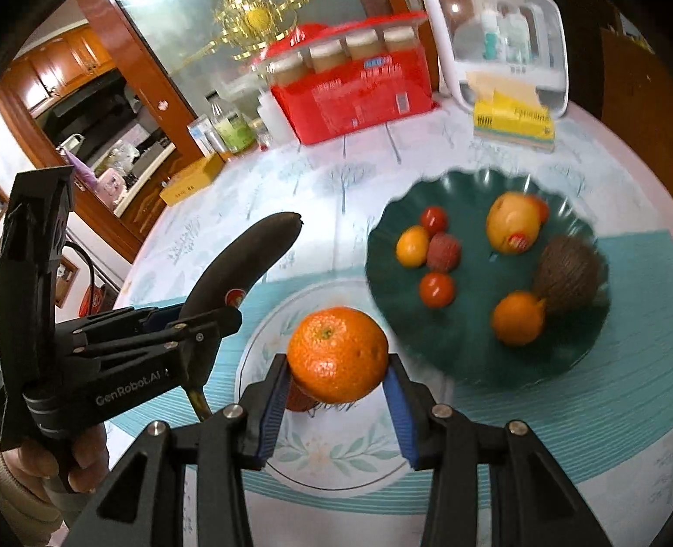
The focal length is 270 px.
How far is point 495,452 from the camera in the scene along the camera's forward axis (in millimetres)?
57

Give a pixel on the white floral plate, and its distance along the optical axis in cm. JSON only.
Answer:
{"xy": [335, 461], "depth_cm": 17.1}

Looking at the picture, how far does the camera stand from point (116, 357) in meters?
0.08

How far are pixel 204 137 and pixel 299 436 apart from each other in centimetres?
75.7

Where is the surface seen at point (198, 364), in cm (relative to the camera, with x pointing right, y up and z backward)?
(-8.6, -5.6, -14.3)

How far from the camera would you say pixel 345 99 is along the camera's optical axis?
1.331 feet

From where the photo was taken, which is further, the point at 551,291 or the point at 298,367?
the point at 551,291

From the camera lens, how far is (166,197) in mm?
610

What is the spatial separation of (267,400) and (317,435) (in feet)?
0.46

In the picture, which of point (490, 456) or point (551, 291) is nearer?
point (490, 456)

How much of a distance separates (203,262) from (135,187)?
1.29m

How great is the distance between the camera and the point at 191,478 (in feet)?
0.62

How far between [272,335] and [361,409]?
120 mm

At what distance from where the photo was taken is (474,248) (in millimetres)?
232

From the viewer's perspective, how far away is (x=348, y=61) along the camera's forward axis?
349mm

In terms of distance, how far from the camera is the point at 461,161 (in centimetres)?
32.2

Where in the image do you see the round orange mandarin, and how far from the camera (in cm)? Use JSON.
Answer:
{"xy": [338, 355], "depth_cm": 10.0}

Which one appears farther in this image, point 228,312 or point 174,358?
point 228,312

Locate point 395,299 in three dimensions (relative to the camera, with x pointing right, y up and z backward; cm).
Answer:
(4.9, -2.2, -21.9)
